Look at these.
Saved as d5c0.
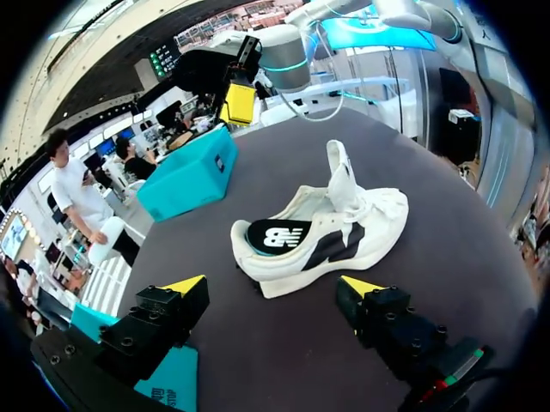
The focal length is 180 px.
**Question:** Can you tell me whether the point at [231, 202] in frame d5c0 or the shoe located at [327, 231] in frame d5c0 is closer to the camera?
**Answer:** shoe located at [327, 231] in frame d5c0

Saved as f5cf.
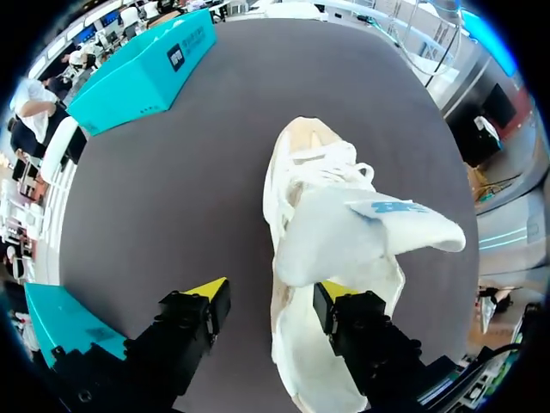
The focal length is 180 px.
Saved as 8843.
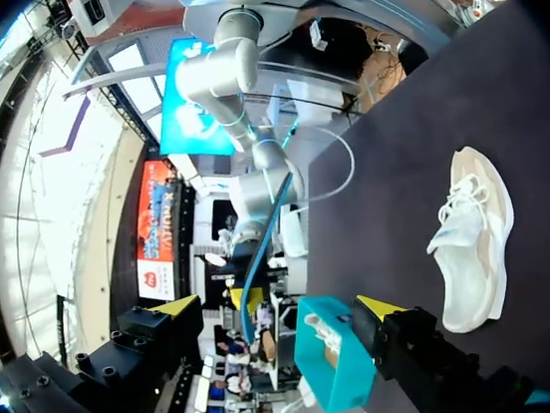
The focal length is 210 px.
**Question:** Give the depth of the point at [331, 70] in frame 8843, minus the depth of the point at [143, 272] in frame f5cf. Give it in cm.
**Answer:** 146.8

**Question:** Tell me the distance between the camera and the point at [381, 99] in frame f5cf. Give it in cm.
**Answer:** 26.5

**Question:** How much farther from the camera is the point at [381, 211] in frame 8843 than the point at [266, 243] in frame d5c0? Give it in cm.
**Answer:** 30.2

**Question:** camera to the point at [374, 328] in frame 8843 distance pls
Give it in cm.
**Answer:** 7.4

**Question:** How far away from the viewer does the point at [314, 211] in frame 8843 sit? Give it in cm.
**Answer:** 104.9

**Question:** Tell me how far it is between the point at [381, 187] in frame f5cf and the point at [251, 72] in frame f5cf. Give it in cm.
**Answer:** 32.2

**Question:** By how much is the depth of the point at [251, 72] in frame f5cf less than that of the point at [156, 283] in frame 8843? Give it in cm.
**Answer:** 540.1

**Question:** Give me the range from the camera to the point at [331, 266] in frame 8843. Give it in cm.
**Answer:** 80.4

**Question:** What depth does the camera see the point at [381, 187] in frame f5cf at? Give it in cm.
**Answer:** 21.6

